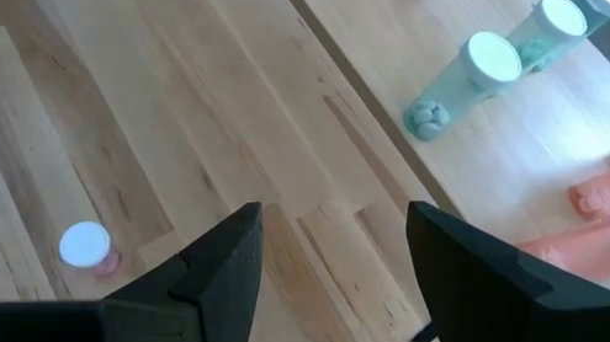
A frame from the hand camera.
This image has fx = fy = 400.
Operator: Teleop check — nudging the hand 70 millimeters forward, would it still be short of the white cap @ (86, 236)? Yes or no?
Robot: yes
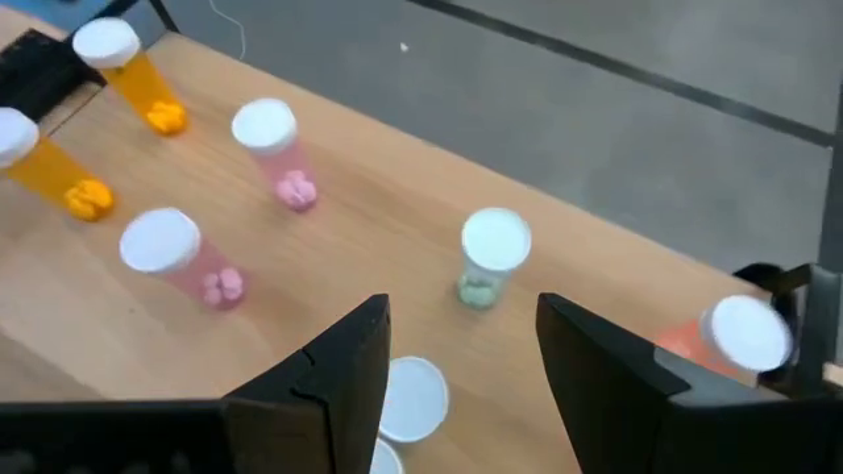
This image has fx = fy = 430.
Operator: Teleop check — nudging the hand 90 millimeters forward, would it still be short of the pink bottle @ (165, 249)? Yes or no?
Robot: no
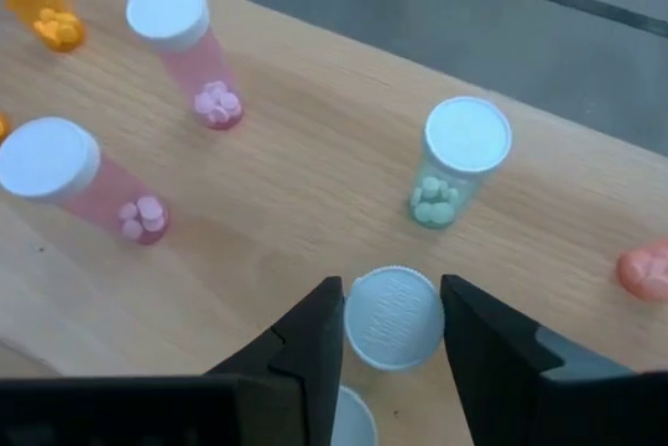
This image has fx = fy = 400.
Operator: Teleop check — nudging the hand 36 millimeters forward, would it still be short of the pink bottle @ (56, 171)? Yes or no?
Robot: no
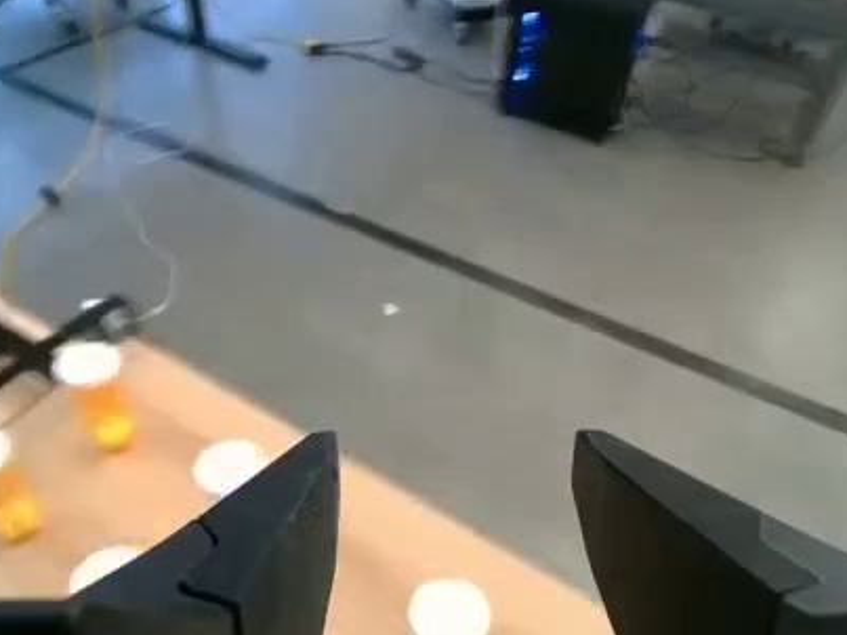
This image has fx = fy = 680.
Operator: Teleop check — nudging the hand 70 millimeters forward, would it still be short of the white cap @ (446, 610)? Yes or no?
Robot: yes
